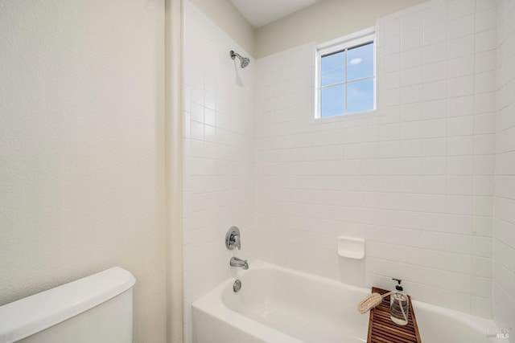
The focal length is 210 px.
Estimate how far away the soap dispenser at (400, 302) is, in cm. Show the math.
Opposite edges: (399, 278), (399, 325)
True size ≈ 27.7 cm
Size in the image = 325 - 278 = 47 px
Depth = focal length * true size / size in the image = 210 * 27.7 / 47 = 123.8 cm
